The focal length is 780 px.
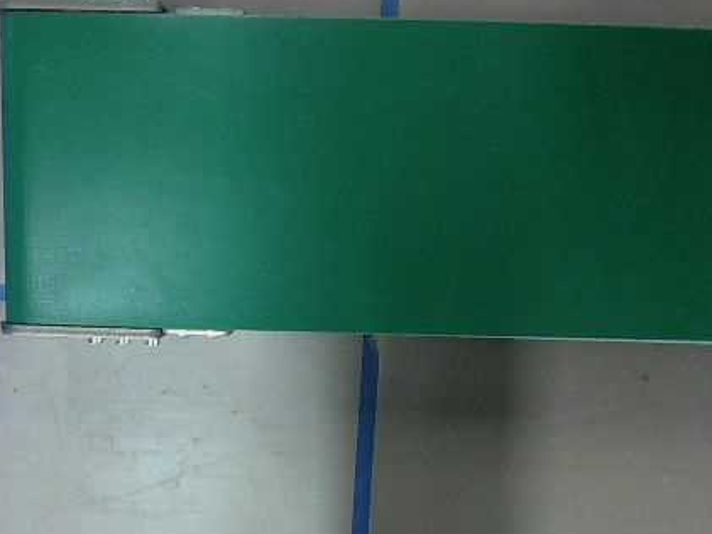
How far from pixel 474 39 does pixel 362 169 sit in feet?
0.263

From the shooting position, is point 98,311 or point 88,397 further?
point 88,397

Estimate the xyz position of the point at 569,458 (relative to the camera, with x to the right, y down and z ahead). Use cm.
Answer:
(12.6, 11.4, 46.6)

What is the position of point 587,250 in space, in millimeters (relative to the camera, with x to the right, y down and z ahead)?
(113, -8, 392)

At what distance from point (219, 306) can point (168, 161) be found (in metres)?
0.075

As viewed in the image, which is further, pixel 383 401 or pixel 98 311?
pixel 383 401

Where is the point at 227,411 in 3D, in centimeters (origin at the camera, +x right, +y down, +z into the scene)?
(-7.6, 8.5, 45.6)

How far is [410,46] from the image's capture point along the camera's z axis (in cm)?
38.2

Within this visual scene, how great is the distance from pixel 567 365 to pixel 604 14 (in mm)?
199

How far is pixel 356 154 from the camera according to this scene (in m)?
0.384

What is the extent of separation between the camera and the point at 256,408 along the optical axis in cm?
45.7

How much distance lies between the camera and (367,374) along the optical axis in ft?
1.504

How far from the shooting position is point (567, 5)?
453 mm

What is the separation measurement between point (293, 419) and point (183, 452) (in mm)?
68

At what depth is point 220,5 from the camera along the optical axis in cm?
44.5

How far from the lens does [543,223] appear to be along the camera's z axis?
0.390 metres

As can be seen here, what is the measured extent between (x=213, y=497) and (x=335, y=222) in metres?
0.191

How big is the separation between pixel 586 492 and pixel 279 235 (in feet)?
0.802

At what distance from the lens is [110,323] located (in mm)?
382

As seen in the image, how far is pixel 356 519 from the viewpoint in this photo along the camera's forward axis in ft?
1.516

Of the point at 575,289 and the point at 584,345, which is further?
the point at 584,345
